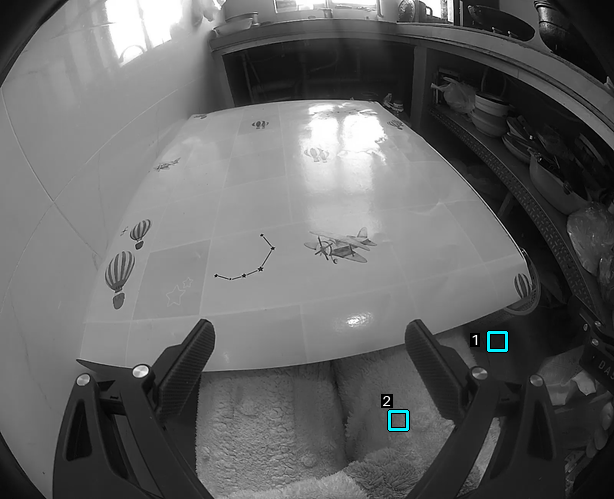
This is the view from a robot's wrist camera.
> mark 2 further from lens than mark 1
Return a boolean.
False
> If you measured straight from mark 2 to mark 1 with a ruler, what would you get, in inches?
Approx. 26.9 in
